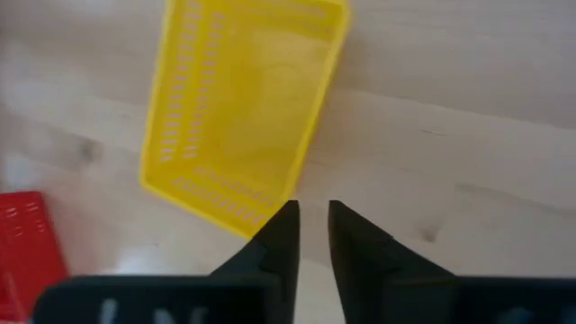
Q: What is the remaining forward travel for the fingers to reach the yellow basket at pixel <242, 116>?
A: 5.6 in.
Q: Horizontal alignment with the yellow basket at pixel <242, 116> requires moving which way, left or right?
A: Left.
